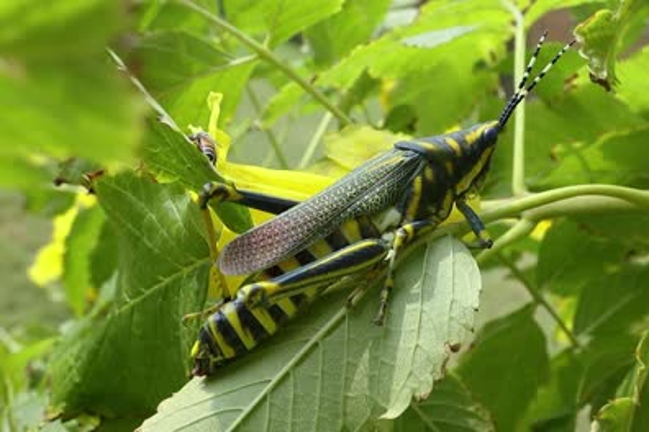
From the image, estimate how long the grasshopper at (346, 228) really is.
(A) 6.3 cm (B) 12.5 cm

A

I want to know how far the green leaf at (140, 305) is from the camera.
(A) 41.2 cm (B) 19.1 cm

B

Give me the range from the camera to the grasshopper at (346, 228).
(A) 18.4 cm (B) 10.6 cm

A

